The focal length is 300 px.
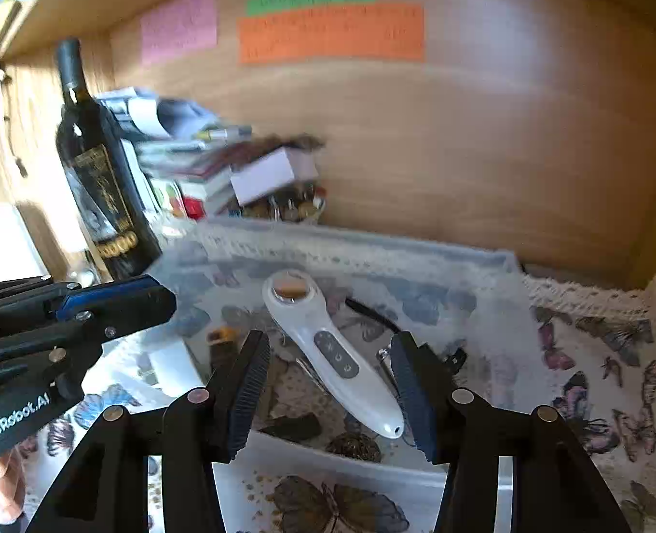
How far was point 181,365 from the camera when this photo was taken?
0.171 m

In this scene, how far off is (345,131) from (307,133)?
0.044 m

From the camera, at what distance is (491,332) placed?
22.1cm

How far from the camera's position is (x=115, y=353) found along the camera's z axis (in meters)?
0.209

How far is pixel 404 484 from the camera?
13.6 cm

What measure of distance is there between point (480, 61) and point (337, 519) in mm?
376

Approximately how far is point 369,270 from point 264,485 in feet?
0.693

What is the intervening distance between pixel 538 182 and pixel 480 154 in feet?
0.243

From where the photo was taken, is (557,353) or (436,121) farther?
(436,121)

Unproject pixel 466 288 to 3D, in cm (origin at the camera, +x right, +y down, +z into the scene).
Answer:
(13.2, 2.1, 26.1)

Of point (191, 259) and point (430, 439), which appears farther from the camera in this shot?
point (191, 259)

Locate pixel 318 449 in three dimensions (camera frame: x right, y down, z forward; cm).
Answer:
(-0.6, 11.2, 15.8)

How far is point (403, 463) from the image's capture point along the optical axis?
0.485 feet

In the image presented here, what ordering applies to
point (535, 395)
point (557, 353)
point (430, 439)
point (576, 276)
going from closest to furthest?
point (430, 439)
point (535, 395)
point (557, 353)
point (576, 276)

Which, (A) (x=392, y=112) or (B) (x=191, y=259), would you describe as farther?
(B) (x=191, y=259)

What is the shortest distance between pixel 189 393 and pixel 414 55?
312 millimetres

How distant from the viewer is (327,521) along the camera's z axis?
0.395 ft

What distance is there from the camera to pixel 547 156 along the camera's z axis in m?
0.234

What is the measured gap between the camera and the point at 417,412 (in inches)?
3.03

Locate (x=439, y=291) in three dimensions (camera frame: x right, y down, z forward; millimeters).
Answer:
(103, 23, 261)

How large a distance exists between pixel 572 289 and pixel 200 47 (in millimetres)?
515

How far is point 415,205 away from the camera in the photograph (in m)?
0.327

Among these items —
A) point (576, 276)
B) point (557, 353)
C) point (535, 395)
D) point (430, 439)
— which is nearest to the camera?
point (430, 439)
